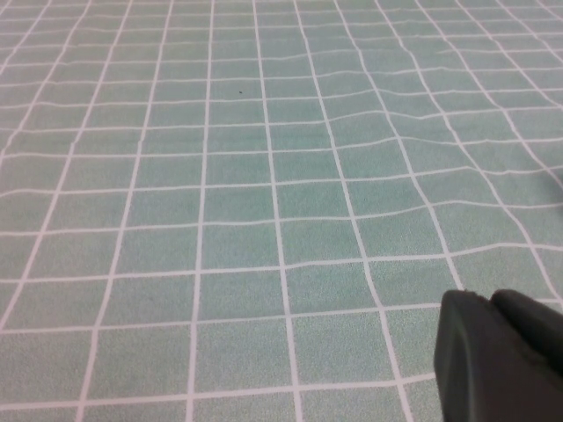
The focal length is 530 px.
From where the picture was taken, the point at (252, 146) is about 0.362 m away.
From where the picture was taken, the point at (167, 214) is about 0.314 m away.
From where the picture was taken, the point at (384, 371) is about 0.237 m away.
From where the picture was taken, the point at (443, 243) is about 0.295 m away.
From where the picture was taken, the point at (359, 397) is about 0.229 m away.
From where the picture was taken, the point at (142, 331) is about 0.254 m away.
